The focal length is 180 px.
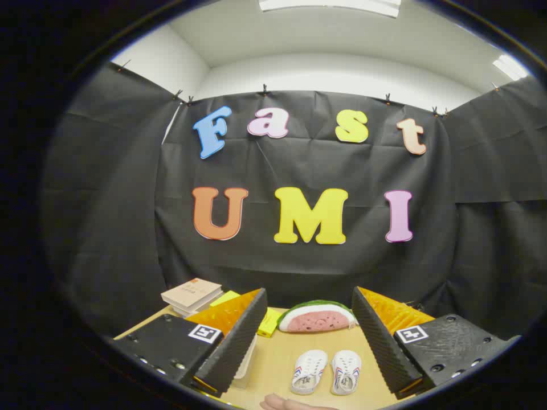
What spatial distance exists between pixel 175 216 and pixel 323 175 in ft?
2.764

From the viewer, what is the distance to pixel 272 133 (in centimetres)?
89.1

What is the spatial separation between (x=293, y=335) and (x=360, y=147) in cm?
99.7

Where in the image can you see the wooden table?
(281, 365)

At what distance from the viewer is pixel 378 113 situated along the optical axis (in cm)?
80.1

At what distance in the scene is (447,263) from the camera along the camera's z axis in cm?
60.7

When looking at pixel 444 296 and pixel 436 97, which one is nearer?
pixel 444 296

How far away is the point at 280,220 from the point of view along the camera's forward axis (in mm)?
845

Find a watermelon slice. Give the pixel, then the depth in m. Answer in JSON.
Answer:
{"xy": [317, 317], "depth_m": 0.519}

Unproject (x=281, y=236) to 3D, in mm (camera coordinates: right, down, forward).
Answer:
(35, 165, 832)

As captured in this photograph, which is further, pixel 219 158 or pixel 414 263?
pixel 219 158

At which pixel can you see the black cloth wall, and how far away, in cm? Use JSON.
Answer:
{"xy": [310, 267], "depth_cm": 78.3}

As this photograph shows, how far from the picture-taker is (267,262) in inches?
32.80

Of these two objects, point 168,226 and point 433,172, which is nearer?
point 433,172

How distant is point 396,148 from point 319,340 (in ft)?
3.503

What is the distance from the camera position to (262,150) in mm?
891

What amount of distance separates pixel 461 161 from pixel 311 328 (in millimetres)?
1235

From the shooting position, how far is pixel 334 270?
2.466ft

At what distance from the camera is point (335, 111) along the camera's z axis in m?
0.843

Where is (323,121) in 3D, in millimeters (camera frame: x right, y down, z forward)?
(238, -513, 849)
